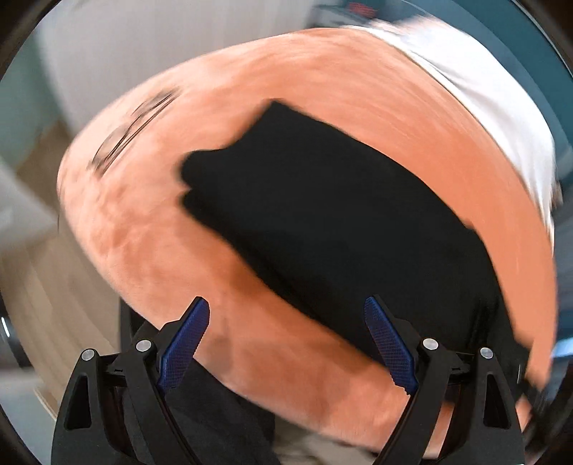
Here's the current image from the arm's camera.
Query: is the camera less than 10 cm away from the spot at 330,195
Result: no
Query: distance from the spot at 325,247 to the spot at 218,63? Tell me briefly.
Result: Just about 32.1 cm.
Query: Do you think the spot at 218,63 or the spot at 442,258 is closer to the camera? Answer in a sentence.
Result: The spot at 442,258 is closer.
